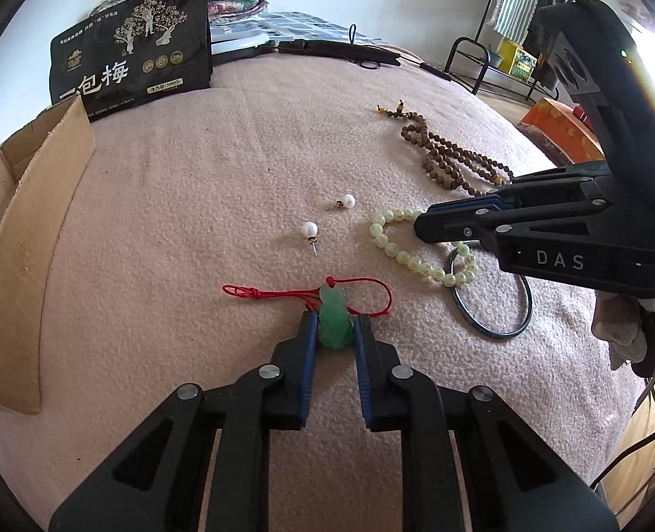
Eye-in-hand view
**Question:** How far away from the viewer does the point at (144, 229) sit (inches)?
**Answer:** ~5.2 inches

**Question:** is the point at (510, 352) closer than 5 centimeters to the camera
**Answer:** no

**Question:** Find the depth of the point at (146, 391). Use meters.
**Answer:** ~0.091 meters

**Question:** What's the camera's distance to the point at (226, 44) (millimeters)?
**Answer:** ~274 millimeters

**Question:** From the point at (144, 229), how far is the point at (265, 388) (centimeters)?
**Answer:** ~12.4 centimeters

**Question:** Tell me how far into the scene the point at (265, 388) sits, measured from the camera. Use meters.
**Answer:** ~0.073 meters

